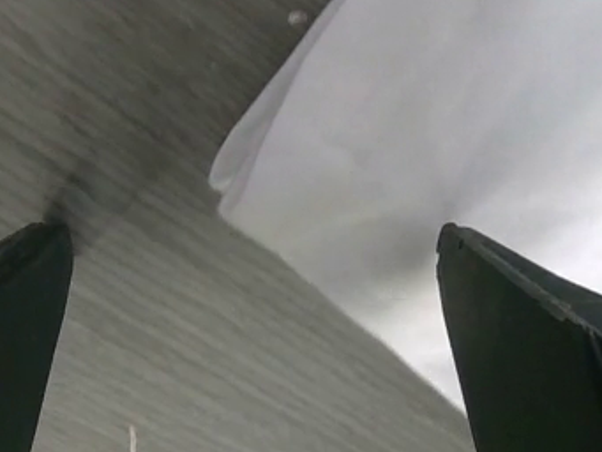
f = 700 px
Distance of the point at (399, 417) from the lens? It's 192 mm away.
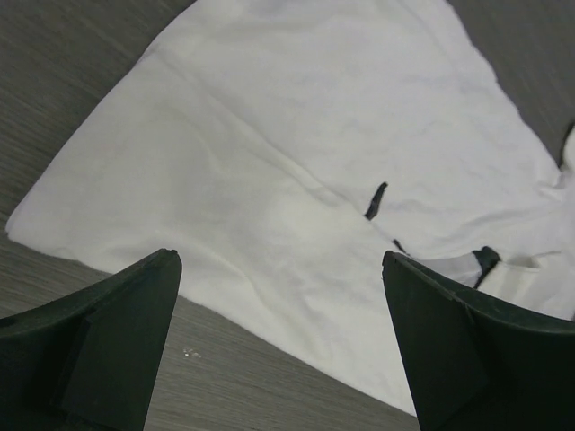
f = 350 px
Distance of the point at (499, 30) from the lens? It's 327 mm away.
